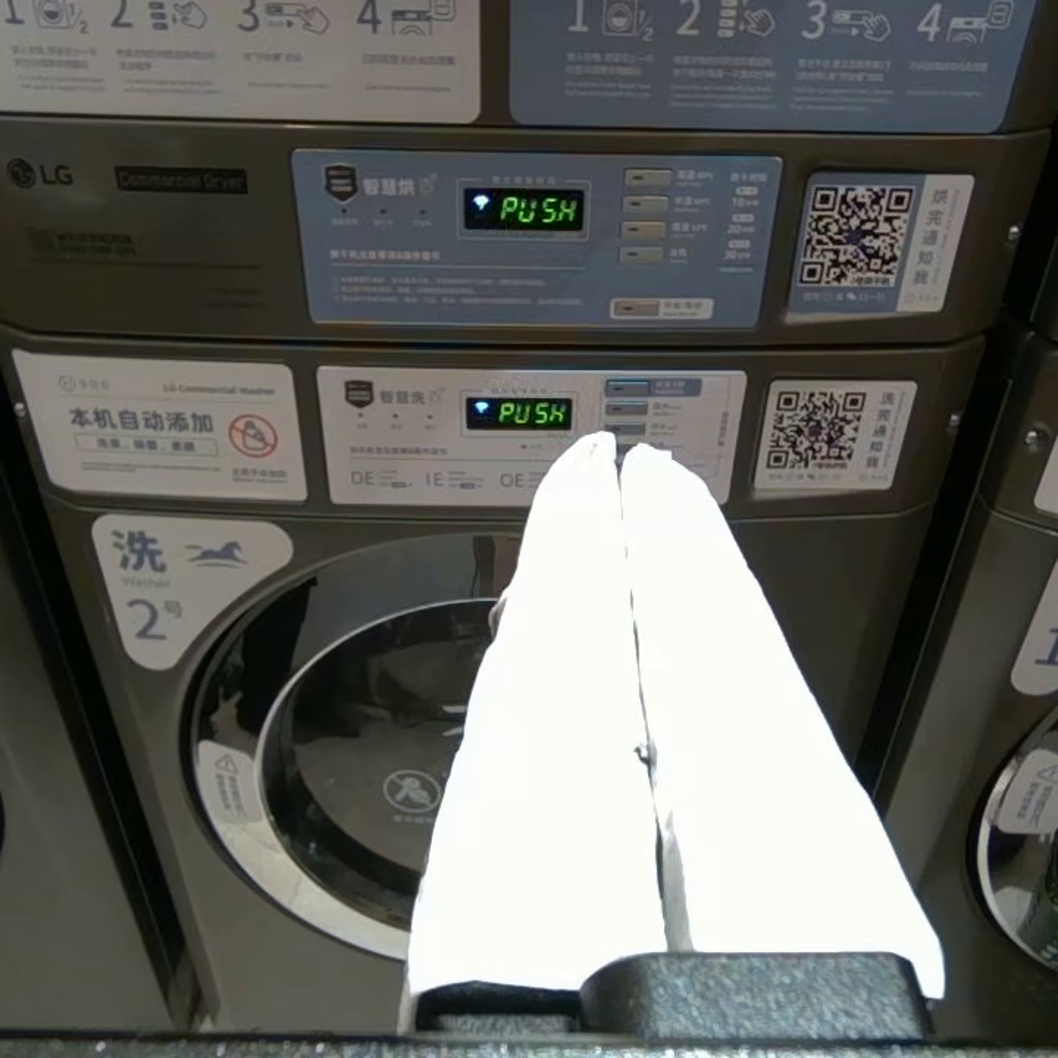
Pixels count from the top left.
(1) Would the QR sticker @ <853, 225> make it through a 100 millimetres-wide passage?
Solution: yes
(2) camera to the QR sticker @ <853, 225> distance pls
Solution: about 23.0 inches
